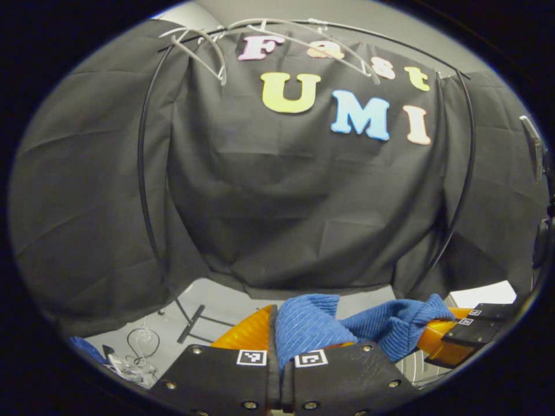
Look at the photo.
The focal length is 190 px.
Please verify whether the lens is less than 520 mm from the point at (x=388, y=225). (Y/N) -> N
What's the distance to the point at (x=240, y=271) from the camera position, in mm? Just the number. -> 1234
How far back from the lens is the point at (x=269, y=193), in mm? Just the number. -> 952
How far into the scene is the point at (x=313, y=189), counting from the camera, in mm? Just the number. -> 927
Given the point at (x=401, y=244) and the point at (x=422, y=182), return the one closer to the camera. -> point at (x=422, y=182)
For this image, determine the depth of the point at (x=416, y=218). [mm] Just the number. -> 918
